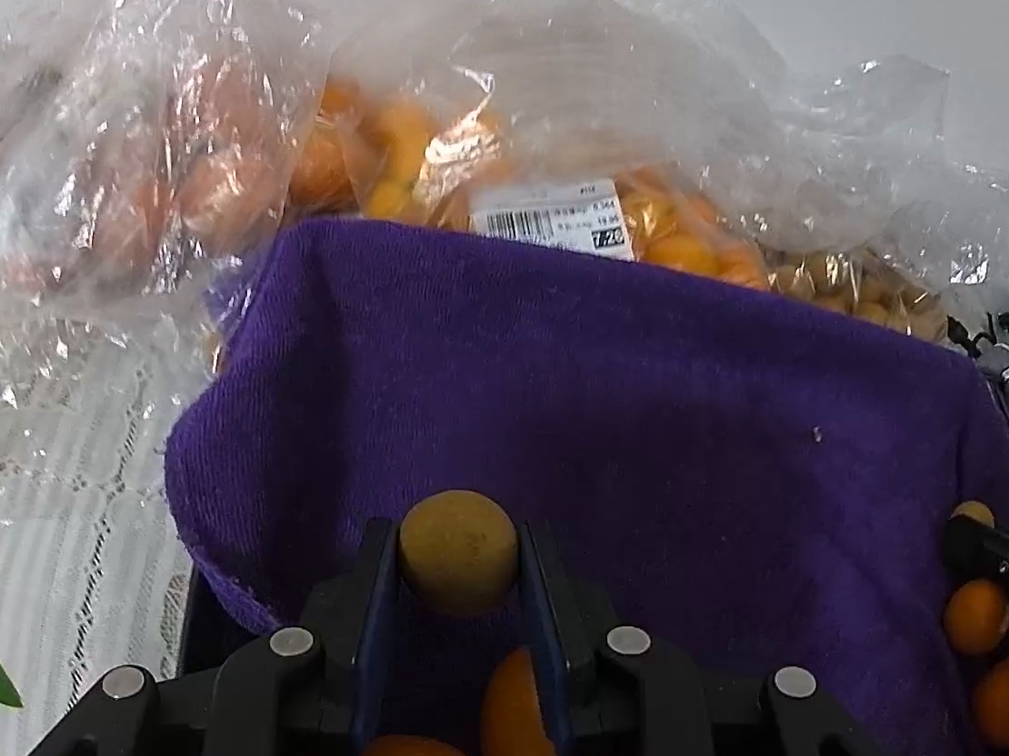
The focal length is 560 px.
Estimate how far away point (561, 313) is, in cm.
17.4
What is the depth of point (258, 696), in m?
0.063
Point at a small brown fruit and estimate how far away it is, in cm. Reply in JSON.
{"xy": [457, 550], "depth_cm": 10.5}
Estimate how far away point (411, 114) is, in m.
0.183
